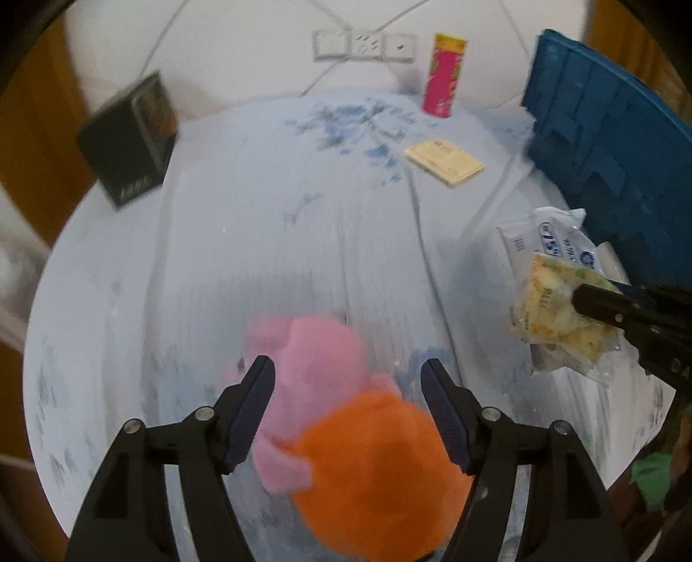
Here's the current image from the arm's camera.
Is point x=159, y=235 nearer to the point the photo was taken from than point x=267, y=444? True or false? false
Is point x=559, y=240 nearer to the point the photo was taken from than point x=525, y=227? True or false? true
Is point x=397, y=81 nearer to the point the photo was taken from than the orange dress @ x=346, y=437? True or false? false
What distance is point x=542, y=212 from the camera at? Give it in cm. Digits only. 13.9
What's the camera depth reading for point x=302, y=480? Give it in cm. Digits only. 13.4
